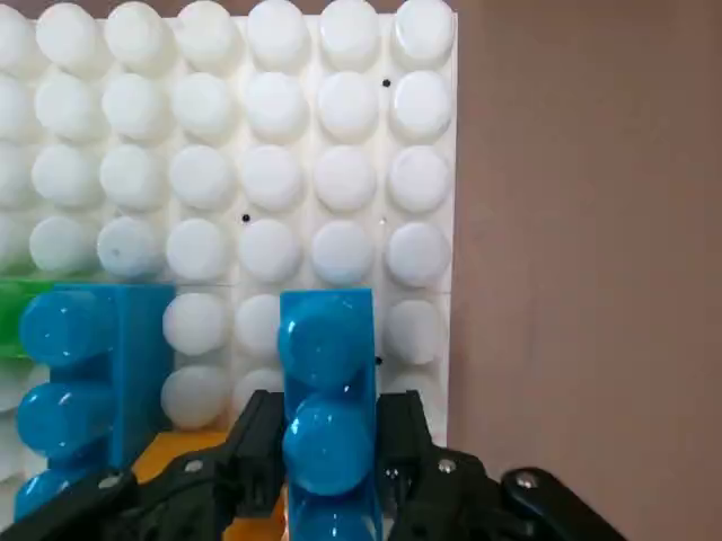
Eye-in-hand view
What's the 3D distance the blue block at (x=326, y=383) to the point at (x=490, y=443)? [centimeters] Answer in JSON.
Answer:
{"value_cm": 13.4}
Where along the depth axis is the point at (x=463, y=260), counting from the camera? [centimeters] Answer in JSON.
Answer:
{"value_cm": 21.4}
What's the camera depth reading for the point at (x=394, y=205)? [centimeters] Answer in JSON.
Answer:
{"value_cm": 18.8}
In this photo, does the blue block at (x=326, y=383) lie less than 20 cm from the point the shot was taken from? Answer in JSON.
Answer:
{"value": true}
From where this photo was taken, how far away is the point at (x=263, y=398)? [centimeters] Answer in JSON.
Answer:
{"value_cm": 13.5}
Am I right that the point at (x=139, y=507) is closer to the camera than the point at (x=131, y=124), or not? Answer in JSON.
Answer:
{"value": true}
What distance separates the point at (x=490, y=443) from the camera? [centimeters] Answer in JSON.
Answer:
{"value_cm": 21.3}
